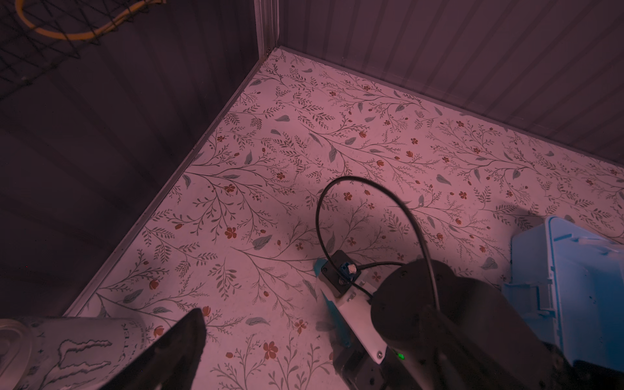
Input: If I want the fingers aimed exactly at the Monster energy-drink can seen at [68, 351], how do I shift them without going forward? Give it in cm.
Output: 18.9 cm to the left and 9.1 cm down
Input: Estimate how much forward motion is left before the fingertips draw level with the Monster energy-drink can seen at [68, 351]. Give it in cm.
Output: 4.3 cm
